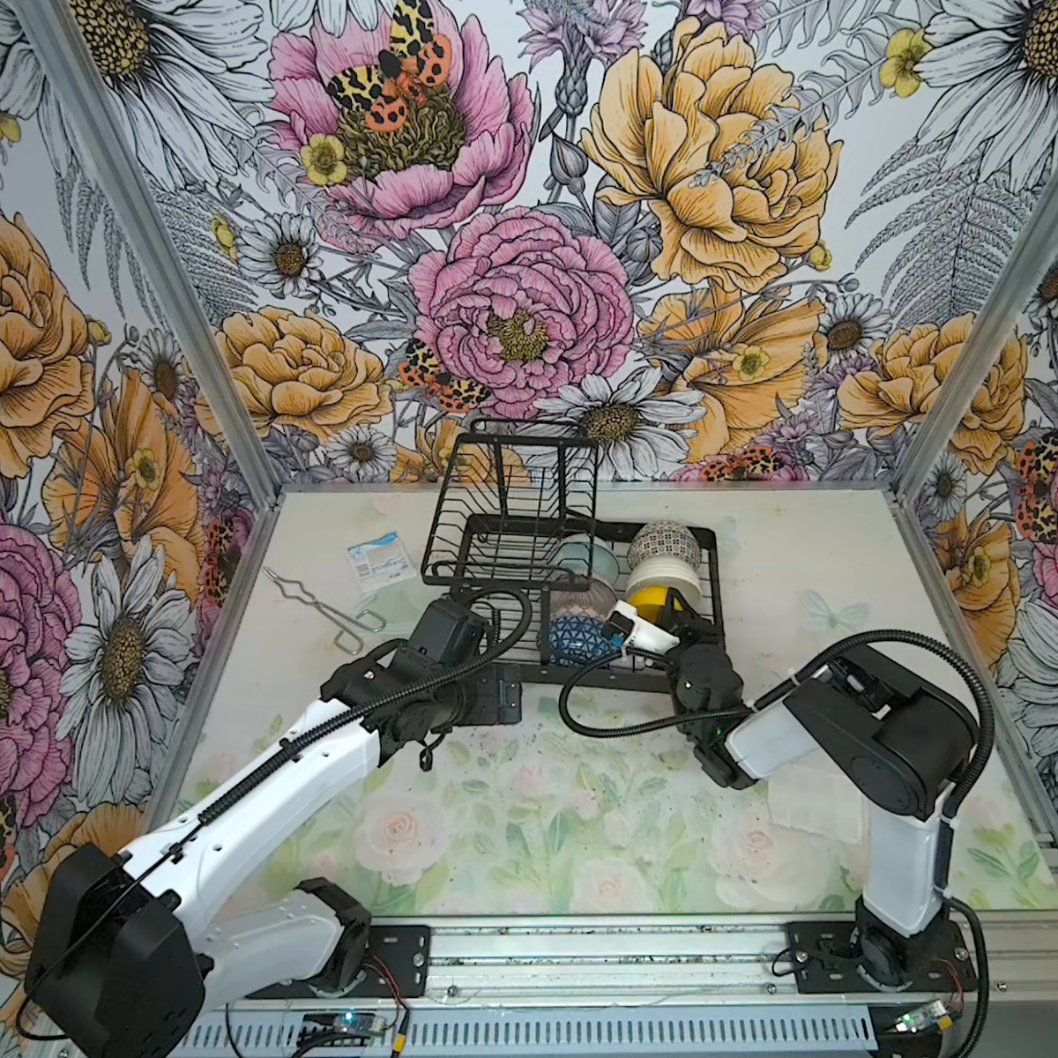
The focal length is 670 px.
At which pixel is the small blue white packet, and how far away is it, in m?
(378, 562), 1.120 m
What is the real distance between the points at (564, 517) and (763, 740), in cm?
51.4
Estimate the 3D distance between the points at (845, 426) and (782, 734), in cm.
72.6
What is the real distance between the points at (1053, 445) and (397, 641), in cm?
90.3
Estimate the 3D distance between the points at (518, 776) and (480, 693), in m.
0.220
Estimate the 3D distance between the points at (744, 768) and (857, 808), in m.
0.248
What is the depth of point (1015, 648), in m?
0.993
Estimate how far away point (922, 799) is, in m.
0.505
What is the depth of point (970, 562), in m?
1.100
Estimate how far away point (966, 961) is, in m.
0.750
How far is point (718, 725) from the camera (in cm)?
76.7
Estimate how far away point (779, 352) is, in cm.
106.7
